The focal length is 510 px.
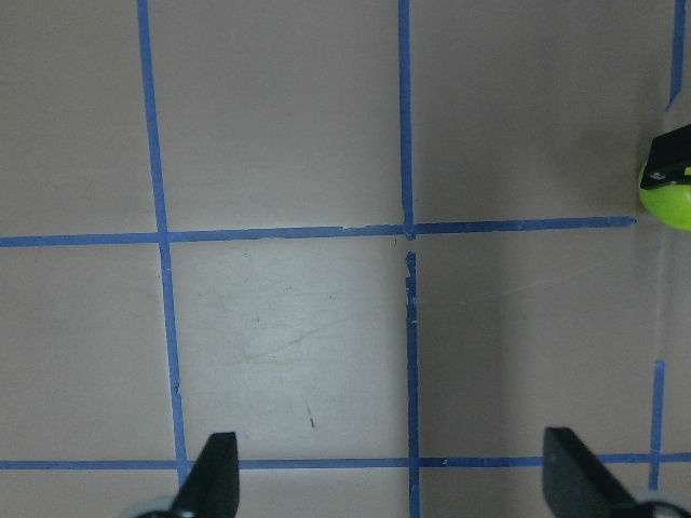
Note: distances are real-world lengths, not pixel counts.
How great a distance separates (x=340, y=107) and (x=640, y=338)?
367 mm

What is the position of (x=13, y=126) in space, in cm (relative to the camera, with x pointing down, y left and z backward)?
(-12.5, 32.3, -47.7)

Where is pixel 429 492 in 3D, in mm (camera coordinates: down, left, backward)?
(247, -79, -531)

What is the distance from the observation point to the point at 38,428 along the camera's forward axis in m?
0.533

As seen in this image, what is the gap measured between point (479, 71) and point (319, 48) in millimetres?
146

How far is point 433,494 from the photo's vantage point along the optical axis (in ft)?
1.744

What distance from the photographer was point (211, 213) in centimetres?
48.7

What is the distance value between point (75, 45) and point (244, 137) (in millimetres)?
174

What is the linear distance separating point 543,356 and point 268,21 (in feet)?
1.350

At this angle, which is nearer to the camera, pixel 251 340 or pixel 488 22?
pixel 488 22

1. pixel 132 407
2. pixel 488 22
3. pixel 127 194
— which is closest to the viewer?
pixel 488 22

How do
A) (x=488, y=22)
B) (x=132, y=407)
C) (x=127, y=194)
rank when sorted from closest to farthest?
(x=488, y=22)
(x=127, y=194)
(x=132, y=407)

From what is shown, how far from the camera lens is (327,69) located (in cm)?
45.9

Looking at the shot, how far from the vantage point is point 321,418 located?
20.50 inches

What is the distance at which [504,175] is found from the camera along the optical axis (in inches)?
18.55

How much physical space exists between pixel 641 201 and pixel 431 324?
220 millimetres

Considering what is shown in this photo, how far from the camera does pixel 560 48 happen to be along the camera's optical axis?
1.470ft

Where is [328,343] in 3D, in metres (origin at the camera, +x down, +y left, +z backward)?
(0.086, 0.026, -0.507)

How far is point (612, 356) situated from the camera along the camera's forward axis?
49.9 cm

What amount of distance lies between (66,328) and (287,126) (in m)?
0.305

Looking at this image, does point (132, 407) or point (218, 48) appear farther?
point (132, 407)

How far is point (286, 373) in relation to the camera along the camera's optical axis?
1.687 ft
